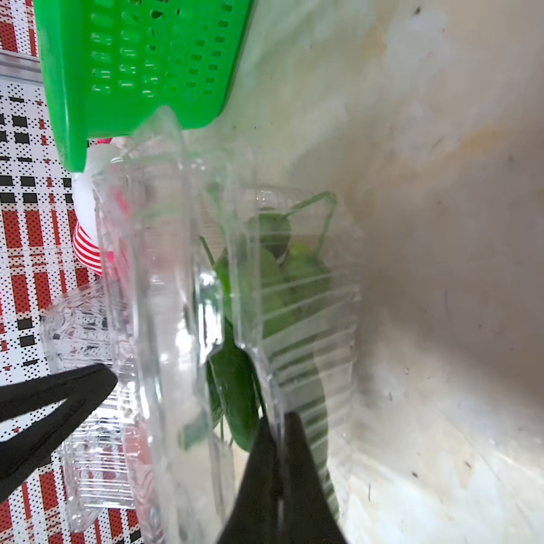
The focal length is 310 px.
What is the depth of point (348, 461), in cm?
15.2
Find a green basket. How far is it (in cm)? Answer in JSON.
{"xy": [130, 55], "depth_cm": 15.3}
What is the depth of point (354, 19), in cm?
12.3
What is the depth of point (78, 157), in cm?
16.5
